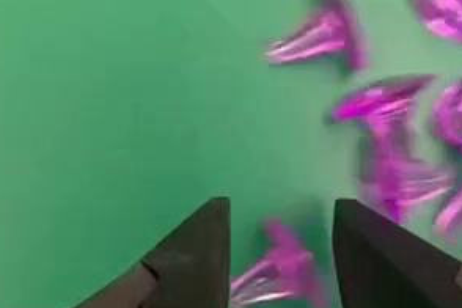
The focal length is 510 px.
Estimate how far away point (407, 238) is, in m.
0.083
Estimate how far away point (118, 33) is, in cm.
12.6
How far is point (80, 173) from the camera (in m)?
0.121
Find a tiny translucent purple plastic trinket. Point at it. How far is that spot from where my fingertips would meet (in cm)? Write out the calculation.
Where the fingertips would meet: pixel (283, 221), depth ≈ 10.9 cm
Tiny translucent purple plastic trinket: pixel (282, 278), depth ≈ 11.9 cm
Ahead = object depth − fingertip depth = 11.9 − 10.9 = 1.0 cm
Right of the fingertips ≈ 0.1 cm
Down from the fingertips ≈ 1.5 cm
Straight-line distance = √(ahead² + right² + down²) = √(1.0² + 0.1² + 1.5²) = 1.8 cm
